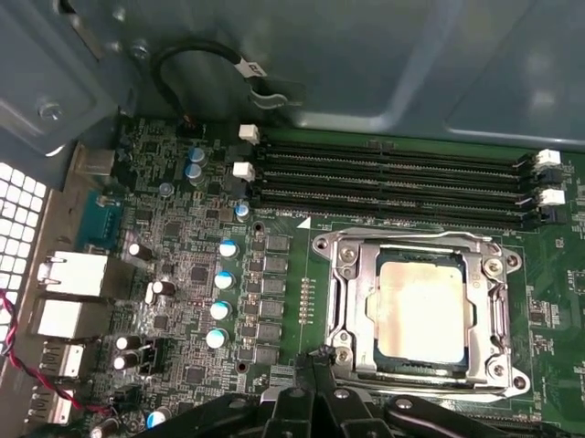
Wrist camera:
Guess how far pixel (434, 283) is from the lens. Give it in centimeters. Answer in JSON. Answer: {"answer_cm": 16.8}
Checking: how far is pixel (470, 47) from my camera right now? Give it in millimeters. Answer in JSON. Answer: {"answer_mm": 134}
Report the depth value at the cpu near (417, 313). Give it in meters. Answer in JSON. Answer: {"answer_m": 0.165}
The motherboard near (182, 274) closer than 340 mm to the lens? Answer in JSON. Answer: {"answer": true}
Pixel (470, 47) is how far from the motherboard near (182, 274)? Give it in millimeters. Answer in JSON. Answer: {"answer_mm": 157}
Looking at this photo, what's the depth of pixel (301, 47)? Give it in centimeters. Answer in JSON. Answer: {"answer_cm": 14.6}
